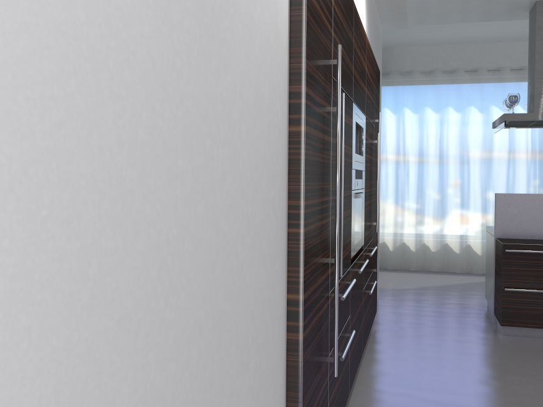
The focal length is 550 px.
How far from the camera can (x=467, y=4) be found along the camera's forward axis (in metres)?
5.43

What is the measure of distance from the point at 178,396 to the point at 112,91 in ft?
2.03

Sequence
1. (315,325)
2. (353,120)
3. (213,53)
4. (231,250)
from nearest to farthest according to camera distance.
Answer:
(213,53)
(231,250)
(315,325)
(353,120)

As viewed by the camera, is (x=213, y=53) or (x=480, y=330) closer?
(x=213, y=53)

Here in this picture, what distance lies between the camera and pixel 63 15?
73 centimetres

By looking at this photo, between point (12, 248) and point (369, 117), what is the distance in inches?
154

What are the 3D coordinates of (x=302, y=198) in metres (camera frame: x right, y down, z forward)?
(0.11, -0.02, 1.96)

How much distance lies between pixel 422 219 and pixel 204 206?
25.2 ft

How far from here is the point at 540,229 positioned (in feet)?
17.4

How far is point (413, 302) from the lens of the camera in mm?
6354

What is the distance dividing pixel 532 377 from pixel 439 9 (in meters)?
3.67

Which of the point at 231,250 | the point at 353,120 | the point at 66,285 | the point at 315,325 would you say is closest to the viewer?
the point at 66,285

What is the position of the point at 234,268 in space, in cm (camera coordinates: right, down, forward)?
(-10, 17, 142)

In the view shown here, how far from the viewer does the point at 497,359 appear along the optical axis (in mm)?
4346

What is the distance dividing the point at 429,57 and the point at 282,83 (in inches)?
283

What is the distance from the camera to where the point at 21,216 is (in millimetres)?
664

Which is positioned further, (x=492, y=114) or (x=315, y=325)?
(x=492, y=114)

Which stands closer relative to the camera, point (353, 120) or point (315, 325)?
point (315, 325)

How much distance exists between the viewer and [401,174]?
8.50 m

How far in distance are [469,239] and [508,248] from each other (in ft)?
11.4

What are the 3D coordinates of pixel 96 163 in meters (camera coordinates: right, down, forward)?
(-0.26, -0.06, 0.81)

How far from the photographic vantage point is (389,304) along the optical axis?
20.4 ft

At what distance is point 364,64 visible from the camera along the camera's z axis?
393 centimetres
